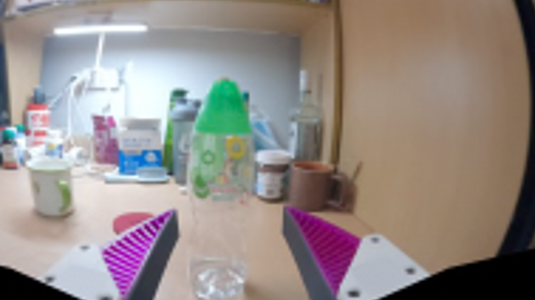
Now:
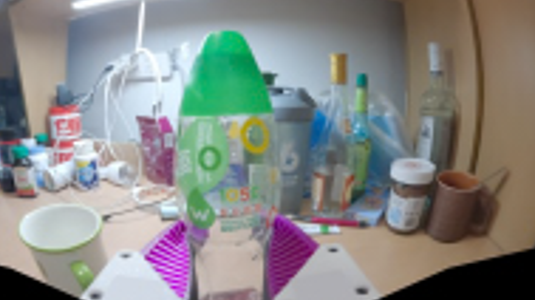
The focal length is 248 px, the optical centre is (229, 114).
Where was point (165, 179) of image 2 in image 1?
[109, 161]
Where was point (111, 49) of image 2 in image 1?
[75, 63]
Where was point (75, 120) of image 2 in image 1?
[46, 115]
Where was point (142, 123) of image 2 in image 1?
[95, 120]
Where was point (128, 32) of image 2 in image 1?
[89, 51]
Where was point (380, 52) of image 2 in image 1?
[281, 75]
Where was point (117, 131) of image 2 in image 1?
[76, 126]
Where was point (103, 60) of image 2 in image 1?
[68, 71]
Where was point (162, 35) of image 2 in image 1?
[114, 55]
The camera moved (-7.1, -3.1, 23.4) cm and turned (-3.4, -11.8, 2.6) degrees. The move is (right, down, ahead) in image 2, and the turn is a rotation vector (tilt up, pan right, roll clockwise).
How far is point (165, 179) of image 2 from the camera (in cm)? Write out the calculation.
Same point in image 1: (109, 161)
Lens distortion: too large to triangulate
Depth by eye ≈ 53.9 cm
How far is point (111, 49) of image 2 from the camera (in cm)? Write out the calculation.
Same point in image 1: (75, 63)
Lens distortion: too large to triangulate
Depth by eye ≈ 71.4 cm
